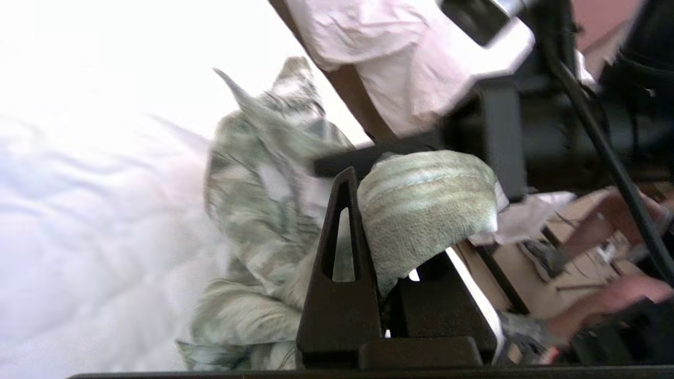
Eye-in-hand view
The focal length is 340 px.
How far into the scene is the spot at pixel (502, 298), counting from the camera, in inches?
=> about 53.7 inches
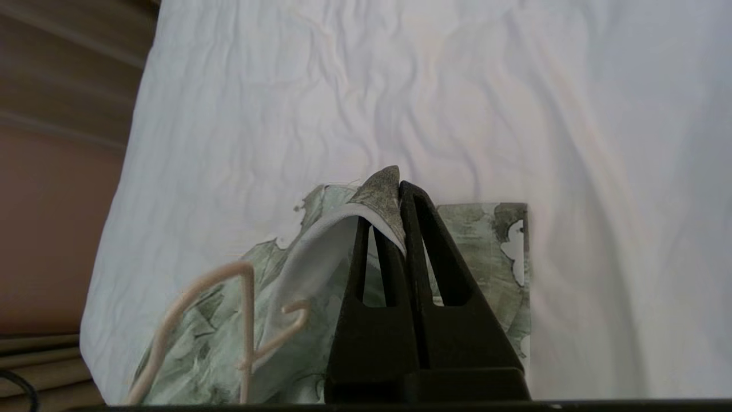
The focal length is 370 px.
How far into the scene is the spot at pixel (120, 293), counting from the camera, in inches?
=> about 26.7 inches
